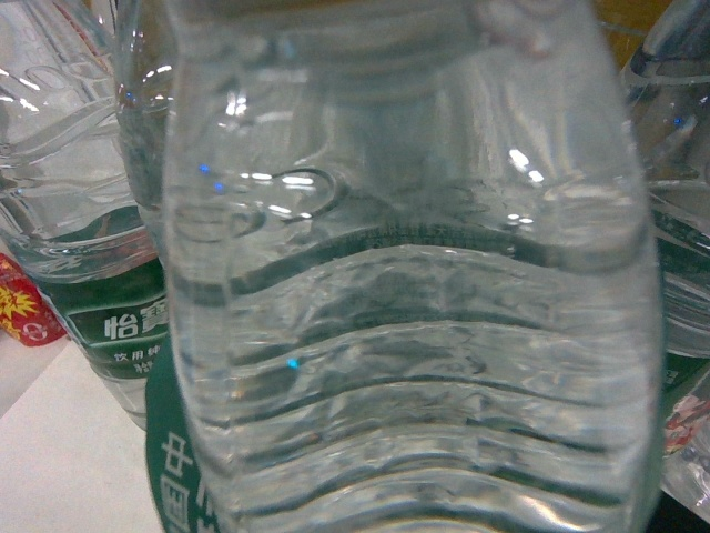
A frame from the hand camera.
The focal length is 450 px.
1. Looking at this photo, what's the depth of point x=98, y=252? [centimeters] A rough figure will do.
around 14 cm
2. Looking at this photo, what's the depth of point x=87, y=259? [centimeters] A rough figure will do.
around 15 cm
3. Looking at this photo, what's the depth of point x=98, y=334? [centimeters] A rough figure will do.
around 16 cm
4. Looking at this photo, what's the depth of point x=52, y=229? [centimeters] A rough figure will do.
around 14 cm
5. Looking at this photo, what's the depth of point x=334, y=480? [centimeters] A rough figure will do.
around 8 cm
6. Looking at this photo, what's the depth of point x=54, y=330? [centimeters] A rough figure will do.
around 62 cm
